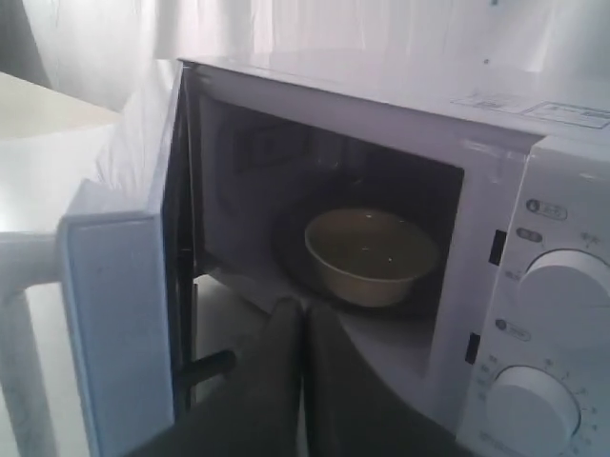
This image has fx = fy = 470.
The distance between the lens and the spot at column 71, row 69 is 155.7cm.
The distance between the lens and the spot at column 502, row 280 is 26.2cm.
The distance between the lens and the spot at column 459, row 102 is 31.2cm.
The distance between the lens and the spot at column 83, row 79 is 152.0cm.
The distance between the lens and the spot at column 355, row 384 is 7.8cm.
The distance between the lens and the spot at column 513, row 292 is 26.1cm.
